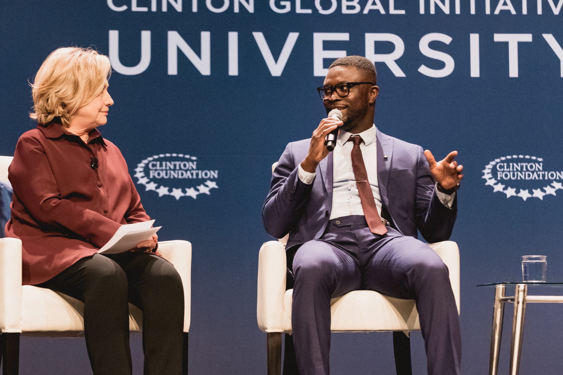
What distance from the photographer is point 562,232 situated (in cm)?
762

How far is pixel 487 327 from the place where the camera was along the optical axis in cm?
744

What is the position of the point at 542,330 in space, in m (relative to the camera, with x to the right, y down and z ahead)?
(1.30, 0.71, 7.49)

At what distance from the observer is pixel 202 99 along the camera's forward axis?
759cm

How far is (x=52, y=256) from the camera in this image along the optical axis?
14.5ft

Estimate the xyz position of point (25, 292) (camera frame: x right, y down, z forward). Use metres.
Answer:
(-0.75, 0.31, 4.37)

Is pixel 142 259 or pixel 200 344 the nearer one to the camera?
pixel 142 259

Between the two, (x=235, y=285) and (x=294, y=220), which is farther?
(x=235, y=285)

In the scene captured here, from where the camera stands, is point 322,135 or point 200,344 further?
point 200,344

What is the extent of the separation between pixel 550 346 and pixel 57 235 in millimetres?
3617

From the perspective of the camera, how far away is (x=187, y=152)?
7.54 meters

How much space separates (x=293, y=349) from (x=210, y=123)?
2.41 metres

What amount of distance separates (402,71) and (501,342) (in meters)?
1.47

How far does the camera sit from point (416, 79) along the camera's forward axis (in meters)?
7.70

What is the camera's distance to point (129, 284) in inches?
176

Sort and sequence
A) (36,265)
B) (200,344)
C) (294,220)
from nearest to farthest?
(36,265), (294,220), (200,344)

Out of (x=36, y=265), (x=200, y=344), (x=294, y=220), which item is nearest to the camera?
(x=36, y=265)

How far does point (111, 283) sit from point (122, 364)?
0.24 meters

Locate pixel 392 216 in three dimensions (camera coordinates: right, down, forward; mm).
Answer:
(388, 102, 5245)

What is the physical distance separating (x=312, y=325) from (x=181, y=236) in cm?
317

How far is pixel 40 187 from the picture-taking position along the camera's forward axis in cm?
449

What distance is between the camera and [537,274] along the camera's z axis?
5223mm

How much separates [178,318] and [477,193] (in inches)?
142
